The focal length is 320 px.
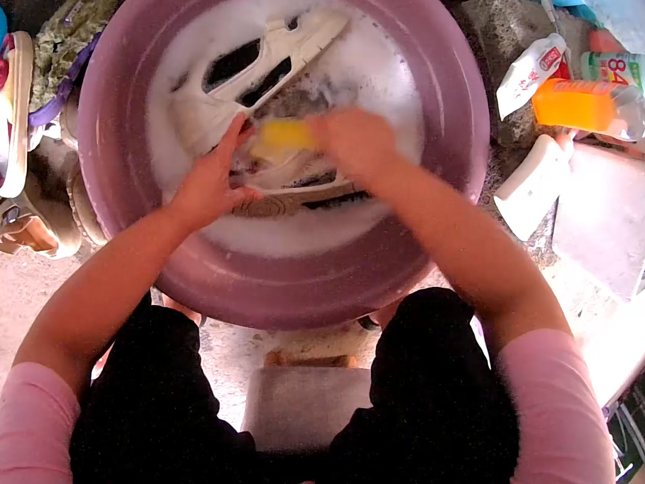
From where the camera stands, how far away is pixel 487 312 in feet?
0.839

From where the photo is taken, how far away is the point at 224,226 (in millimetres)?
414

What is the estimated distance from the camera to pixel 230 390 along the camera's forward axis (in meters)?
0.630

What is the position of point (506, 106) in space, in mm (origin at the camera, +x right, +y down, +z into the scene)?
(216, -150, 287)

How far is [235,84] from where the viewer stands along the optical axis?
0.324 m

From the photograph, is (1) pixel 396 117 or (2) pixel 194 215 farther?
(1) pixel 396 117

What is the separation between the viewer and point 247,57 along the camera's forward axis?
1.029ft

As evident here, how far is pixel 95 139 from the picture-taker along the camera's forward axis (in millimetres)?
252

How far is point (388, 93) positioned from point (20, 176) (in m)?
0.496

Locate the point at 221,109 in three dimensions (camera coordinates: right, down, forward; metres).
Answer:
(-0.115, -0.159, 0.336)

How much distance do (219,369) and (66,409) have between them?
0.488 m

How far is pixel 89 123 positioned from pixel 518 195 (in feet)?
1.557

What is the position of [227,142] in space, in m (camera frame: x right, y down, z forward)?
(-0.102, -0.110, 0.322)

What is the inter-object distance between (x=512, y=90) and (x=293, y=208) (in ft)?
1.031

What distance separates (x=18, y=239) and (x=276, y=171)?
1.538 feet

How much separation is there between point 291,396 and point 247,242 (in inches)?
10.16

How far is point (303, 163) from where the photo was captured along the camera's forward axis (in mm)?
376

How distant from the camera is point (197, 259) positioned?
375mm

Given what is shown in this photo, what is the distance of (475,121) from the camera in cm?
32.5
